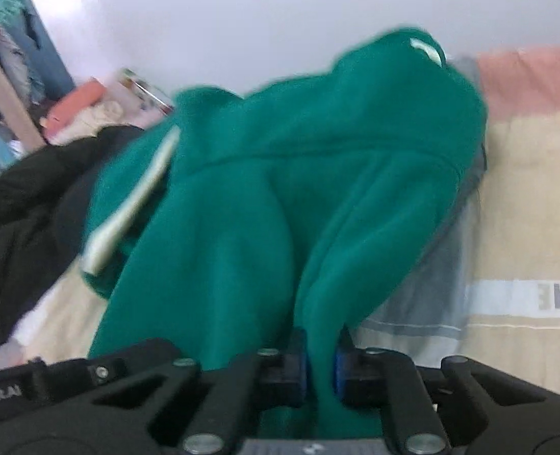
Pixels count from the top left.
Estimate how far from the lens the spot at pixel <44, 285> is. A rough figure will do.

Approximately 491 mm.

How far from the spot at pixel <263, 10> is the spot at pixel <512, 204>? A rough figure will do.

Approximately 1420 mm.

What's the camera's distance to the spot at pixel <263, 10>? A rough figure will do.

Approximately 1349 mm.

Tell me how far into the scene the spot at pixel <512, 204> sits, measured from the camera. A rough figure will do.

Approximately 245 mm.

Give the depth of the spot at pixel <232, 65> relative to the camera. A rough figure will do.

Approximately 1555 mm.

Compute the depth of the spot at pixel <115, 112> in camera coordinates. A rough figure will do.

Approximately 1678 mm.

